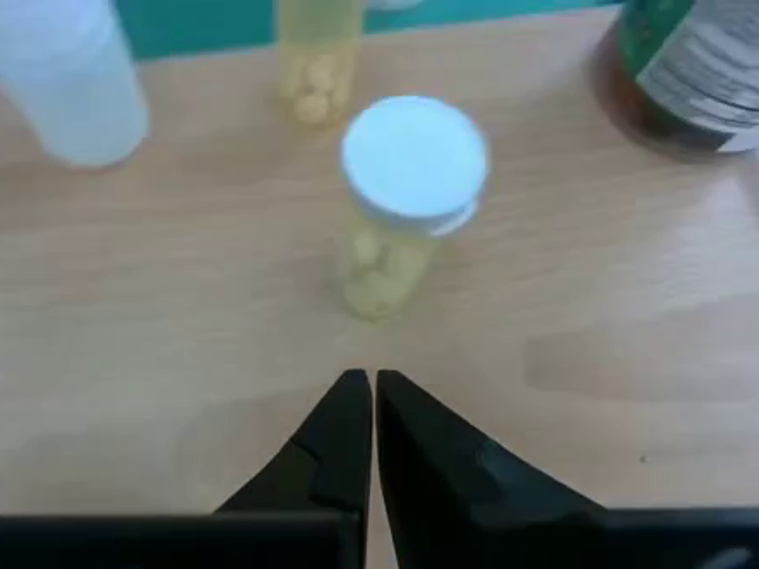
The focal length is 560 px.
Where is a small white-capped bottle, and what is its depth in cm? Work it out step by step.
Location: (415, 155)
Edge pixels: (358, 206), (476, 211)
Size in the image = √((476 − 358)² + (211 − 206)²) = 118 px
Actual size ≈ 2.1 cm
Distance = focal length × actual size ÷ size in the image = 560 × 2.1 ÷ 118 = 10.0 cm
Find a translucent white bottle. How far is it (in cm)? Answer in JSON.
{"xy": [50, 43], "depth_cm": 12.2}
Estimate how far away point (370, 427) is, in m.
0.083
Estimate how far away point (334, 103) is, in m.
0.169
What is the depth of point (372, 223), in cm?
10.5
